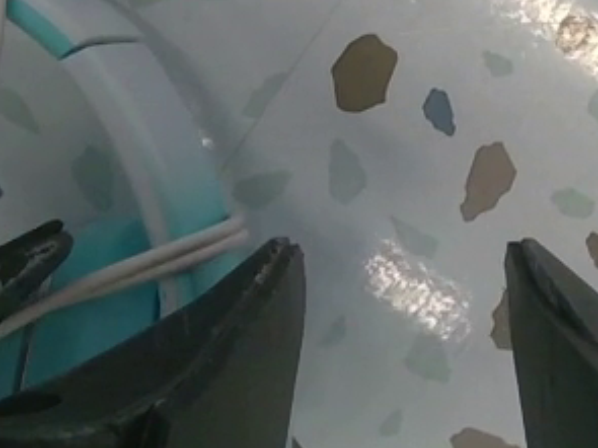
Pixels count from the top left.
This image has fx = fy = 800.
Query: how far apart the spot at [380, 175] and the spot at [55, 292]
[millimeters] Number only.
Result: 81
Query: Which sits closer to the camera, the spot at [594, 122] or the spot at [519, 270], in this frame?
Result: spot at [519, 270]
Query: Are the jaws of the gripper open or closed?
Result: The jaws of the gripper are open.
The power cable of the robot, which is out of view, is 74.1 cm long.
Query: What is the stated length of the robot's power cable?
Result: 74.1 cm
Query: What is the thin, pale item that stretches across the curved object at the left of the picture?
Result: A doubled white cord or band
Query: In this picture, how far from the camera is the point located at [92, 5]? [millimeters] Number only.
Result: 153
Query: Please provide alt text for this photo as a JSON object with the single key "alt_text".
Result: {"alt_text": "Close view of a dark gripper above a speckled, glossy surface, with a curved white and teal object on the left."}
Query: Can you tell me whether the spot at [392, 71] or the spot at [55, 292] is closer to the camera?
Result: spot at [55, 292]
